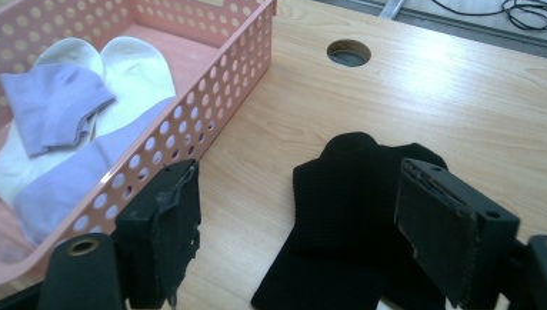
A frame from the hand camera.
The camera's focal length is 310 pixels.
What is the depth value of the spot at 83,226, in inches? Approximately 7 in
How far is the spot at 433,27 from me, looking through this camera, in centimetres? Approximately 139 cm
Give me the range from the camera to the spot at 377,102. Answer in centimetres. Approximately 31 cm
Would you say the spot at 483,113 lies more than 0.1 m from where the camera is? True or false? True
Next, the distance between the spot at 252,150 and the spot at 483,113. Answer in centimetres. Approximately 23 cm
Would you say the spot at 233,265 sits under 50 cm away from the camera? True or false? True
